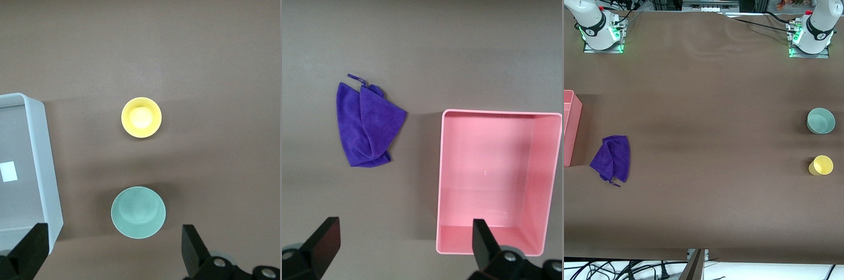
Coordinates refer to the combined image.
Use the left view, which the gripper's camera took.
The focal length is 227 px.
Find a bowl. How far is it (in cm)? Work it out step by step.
Pixel: (137, 212)
Endpoints: (111, 212), (165, 212)
Size in pixels = 165 - 111 = 54 px
Physical size ≈ 12.7 cm
Distance = focal length × physical size / size in pixels = 227 × 12.7 / 54 = 53.4 cm
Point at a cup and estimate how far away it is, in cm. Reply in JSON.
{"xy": [141, 117], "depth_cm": 50.4}
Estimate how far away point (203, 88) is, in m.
0.50
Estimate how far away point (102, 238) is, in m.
0.56
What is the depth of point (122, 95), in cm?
50.2
